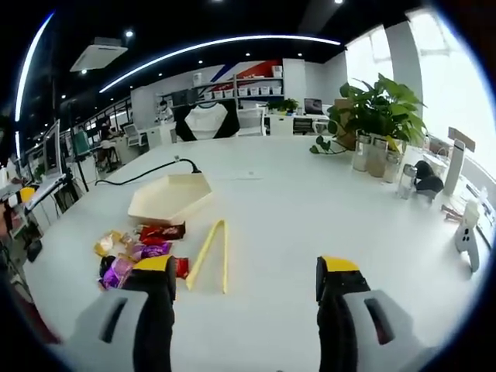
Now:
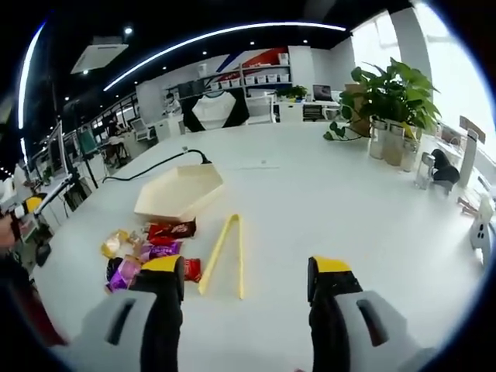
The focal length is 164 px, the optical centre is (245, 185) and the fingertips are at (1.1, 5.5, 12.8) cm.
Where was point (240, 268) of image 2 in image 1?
[224, 267]
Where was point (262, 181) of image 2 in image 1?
[249, 191]
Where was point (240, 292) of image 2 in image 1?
[224, 287]
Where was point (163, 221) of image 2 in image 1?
[155, 223]
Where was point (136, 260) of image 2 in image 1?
[128, 259]
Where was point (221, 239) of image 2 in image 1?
[208, 241]
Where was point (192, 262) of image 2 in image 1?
[181, 261]
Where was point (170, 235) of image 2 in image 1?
[161, 236]
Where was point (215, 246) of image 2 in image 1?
[202, 248]
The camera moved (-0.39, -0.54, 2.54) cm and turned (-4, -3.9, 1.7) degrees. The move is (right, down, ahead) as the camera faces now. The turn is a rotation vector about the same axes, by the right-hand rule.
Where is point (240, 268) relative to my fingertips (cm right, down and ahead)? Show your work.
Same point in image 1: (224, 267)
Lens distortion: small
Without the rotation = (224, 267) rotated by (4, 3.9, -1.7) degrees = (238, 253)
Parallax in y = 253 − 268 = -15 px
Pixels from centre = 253 − 185 = 68 px
Depth = (focal length × move down − pixels from centre × move ahead) ÷ parallax = (164 × (-0.54) − 68 × 2.54) ÷ (-15) = (-88.56 − 172.72) ÷ (-15) = -261.28 ÷ (-15) = 17.4 cm
Right of the camera ≈ -0.6 cm
Down from the camera ≈ 9.7 cm
Offset = (right, down, depth) − fingertips = (-0.6, 9.7, 17.4) − (1.1, 5.5, 12.8) = (-1.7, 4.2, 4.6) cm
Between the fingers? no
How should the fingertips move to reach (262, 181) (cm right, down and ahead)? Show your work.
Same point in image 1: (249, 191)
Lens distortion: small
Without the rotation = (249, 191) rotated by (4, 3.9, -1.7) degrees = (260, 179)
Parallax in x = 260 − 262 = -2 px, too small to triangulate
Depth by eye ≈ 36.2 cm
Right of the camera ≈ 3.6 cm
Down from the camera ≈ -0.7 cm
Offset = (right, down, depth) − fingertips = (3.6, -0.7, 36.2) − (1.1, 5.5, 12.8) = (2.5, -6.2, 23.4) cm
Between the fingers? no
